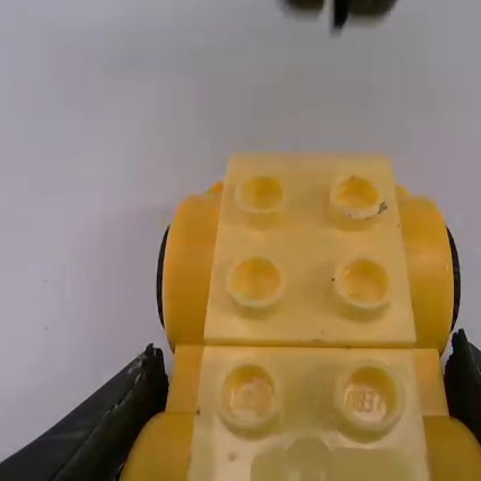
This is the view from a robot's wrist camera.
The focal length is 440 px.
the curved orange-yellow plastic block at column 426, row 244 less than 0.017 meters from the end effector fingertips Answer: No
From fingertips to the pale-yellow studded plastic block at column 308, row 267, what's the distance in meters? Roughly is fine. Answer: Close to 0.03 meters.
